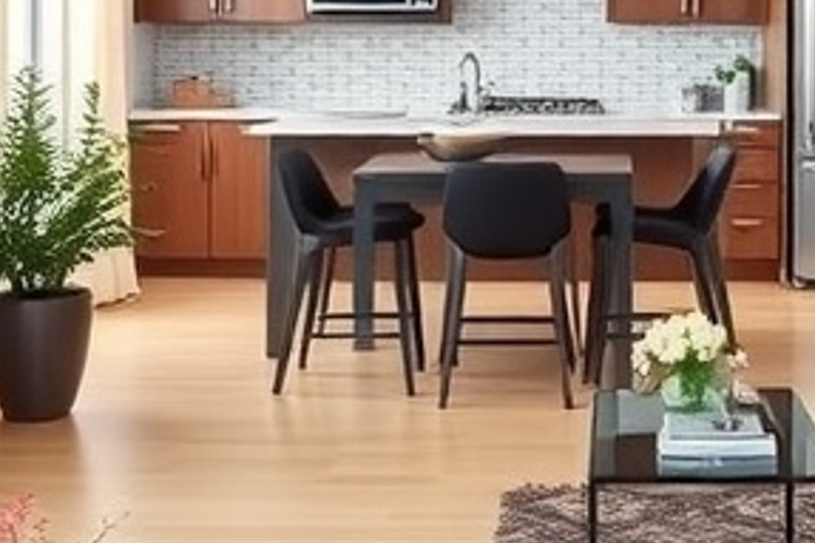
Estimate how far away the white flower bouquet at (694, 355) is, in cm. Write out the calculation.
Endpoints: (632, 361), (743, 361)
True span: about 23.0 cm
Span in pixels = 743 - 632 = 111 px
Focal length: about 2190 px
Depth = focal length * true span / span in pixels = 2190 * 23.0 / 111 = 453.8 cm
